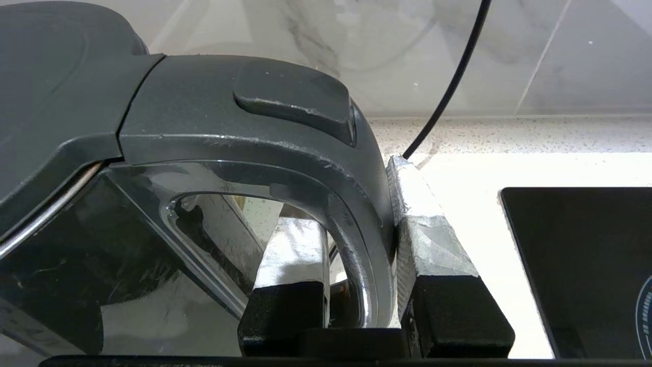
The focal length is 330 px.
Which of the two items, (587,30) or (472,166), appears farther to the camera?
(472,166)

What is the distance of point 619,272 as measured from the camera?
296 millimetres

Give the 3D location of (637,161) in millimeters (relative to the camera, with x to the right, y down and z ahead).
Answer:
(349, -30, 368)

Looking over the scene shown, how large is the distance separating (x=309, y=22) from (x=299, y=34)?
0.067 ft

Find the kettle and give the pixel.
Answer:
[193, 132]

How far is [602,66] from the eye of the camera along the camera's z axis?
300 millimetres

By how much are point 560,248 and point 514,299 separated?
7.4 cm

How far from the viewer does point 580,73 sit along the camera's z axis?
308 mm

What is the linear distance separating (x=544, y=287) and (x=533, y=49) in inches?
8.30

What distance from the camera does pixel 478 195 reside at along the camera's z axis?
1.192 ft

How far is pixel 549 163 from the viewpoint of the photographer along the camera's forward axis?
0.38m

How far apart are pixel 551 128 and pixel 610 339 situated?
0.718 ft

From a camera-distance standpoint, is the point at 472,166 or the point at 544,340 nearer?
the point at 544,340

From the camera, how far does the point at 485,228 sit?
1.107 ft

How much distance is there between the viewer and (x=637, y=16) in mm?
264

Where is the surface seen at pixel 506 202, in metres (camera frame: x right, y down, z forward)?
(0.192, 0.016, 0.352)

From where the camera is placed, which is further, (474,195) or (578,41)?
(474,195)

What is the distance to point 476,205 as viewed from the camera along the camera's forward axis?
1.168 ft
